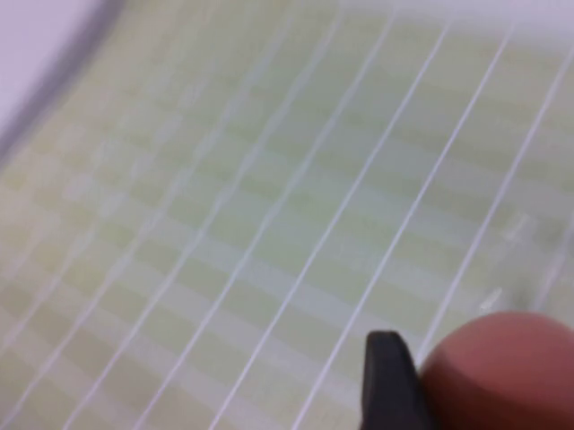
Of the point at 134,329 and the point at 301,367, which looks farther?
the point at 134,329

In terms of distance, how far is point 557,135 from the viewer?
14.22 inches

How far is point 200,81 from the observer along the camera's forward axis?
48.8 cm

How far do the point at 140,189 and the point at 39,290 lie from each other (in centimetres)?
11.1

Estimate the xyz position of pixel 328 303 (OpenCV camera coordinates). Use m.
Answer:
(0.029, 0.050, 0.357)

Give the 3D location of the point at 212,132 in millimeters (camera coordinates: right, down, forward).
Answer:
(-62, -80, 461)

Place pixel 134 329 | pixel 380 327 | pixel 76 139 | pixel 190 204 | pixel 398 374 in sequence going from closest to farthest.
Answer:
pixel 398 374
pixel 380 327
pixel 134 329
pixel 190 204
pixel 76 139

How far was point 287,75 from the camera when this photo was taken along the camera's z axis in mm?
463

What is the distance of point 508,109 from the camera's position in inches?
15.09

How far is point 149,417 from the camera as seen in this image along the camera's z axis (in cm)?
34.6

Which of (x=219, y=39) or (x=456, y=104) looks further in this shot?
(x=219, y=39)

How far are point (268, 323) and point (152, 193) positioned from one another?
6.46 inches

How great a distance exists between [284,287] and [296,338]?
37 mm

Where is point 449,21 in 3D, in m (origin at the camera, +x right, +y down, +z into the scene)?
(0.130, -0.163, 0.433)

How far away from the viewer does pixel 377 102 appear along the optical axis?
0.42m

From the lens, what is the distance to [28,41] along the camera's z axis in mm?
558

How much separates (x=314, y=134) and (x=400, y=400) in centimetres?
35.7

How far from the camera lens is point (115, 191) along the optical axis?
462 millimetres

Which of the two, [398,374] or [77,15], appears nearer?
[398,374]

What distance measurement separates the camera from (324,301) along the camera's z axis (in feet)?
1.18

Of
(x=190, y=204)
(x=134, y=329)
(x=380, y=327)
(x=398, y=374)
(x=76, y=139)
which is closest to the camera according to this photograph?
(x=398, y=374)

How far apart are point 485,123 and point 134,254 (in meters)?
0.28

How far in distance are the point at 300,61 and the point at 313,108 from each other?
52 millimetres
